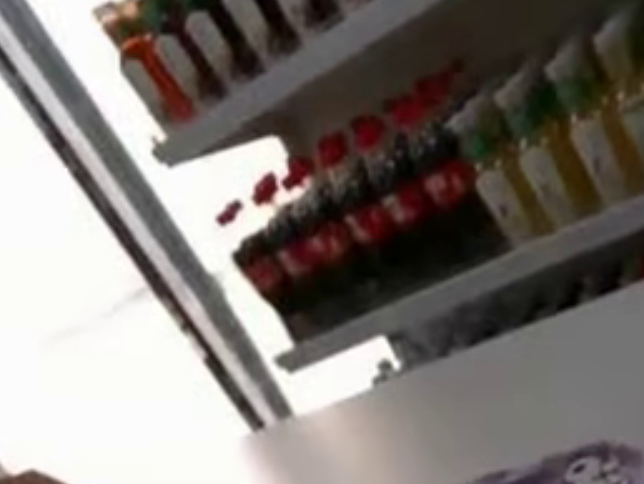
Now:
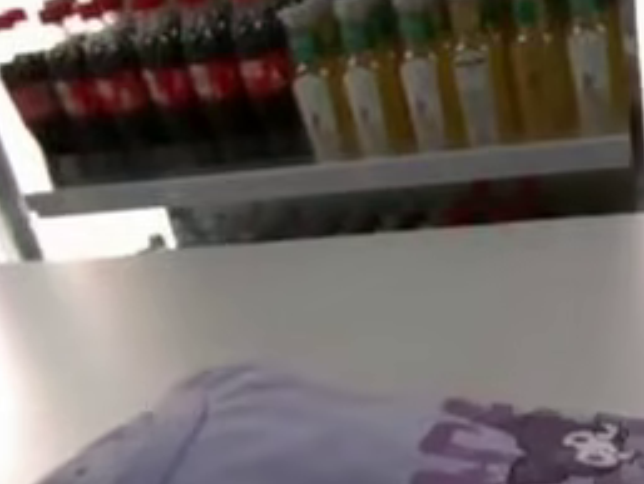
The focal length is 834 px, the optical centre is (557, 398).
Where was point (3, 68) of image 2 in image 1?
[235, 255]
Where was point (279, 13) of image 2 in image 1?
[447, 124]
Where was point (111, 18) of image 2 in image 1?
[308, 182]
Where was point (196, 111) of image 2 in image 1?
[396, 237]
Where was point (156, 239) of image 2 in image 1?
[384, 365]
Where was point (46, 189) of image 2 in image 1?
[288, 347]
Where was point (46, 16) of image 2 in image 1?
[257, 198]
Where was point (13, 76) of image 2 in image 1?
[244, 259]
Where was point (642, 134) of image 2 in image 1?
out of view
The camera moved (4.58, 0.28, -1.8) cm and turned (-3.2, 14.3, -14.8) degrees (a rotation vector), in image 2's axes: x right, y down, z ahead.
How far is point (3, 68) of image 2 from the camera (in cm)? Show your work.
Same point in image 1: (235, 255)
Lens distortion: too large to triangulate
Estimated depth ≈ 111.6 cm
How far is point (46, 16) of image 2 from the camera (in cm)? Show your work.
Same point in image 1: (257, 198)
Lens distortion: too large to triangulate
Estimated depth ≈ 110.6 cm
